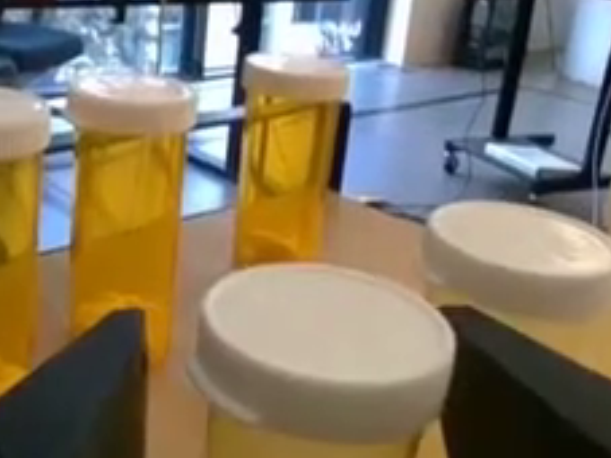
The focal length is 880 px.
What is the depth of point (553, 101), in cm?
434.9
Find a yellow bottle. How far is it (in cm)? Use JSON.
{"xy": [130, 111], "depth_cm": 16.6}
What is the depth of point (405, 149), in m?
3.782
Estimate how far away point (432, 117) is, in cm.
436.9
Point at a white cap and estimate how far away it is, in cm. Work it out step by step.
Location: (321, 365)
Edges: (200, 326), (447, 380)
Size in pixels = sqrt((447 - 200)^2 + (380 - 326)^2) = 253 px
Physical size: about 2.4 cm
Depth = focal length * physical size / size in pixels = 880 * 2.4 / 253 = 8.3 cm
